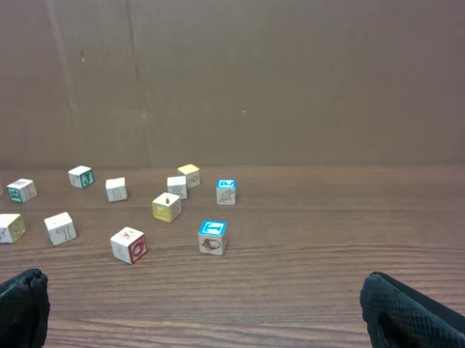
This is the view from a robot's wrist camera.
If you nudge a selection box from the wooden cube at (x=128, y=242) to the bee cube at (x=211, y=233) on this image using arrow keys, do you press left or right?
right
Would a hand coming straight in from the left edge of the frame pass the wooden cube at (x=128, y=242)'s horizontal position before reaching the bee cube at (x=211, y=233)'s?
yes
